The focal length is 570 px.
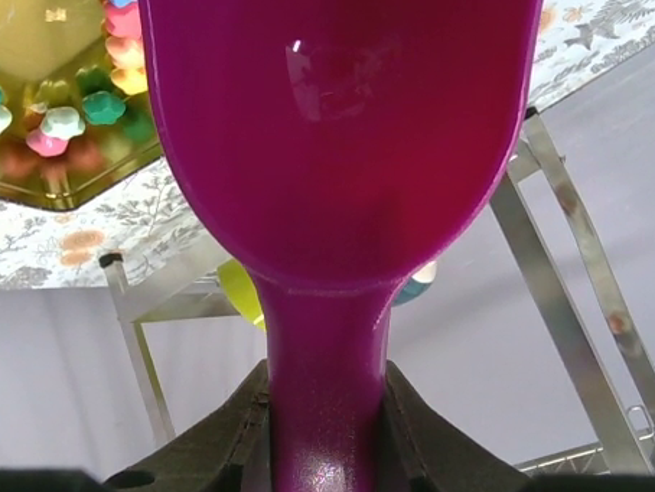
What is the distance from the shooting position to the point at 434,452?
0.077m

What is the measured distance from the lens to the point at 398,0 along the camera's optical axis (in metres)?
0.078

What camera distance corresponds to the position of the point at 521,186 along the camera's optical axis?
695mm

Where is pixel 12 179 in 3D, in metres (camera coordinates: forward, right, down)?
(0.333, -0.184, -0.038)

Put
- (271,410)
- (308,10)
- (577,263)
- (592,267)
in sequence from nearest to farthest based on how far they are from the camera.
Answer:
(308,10)
(271,410)
(592,267)
(577,263)

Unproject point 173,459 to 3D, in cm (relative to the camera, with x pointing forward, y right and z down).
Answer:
(7.3, -2.0, 2.8)

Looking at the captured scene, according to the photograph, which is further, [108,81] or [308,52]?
[108,81]

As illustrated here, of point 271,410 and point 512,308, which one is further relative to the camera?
point 512,308

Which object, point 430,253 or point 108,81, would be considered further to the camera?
point 108,81

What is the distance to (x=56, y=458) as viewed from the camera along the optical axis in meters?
0.571

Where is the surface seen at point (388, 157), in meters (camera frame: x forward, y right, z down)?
(0.084, 0.009, -0.013)

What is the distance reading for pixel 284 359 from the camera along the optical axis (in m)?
0.100

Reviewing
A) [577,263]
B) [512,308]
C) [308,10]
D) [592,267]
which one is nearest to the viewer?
[308,10]

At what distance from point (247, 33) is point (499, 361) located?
69.2cm

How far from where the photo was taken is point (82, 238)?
1.726ft

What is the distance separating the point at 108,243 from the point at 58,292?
15.7cm

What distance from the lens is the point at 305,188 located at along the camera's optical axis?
0.283 ft

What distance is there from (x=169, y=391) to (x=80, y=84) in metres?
0.475

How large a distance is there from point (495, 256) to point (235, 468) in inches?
27.05

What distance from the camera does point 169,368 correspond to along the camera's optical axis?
0.727 m

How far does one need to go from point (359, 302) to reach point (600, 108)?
0.625 metres

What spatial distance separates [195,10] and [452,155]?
1.62 inches

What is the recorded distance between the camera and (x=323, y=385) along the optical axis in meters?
0.102
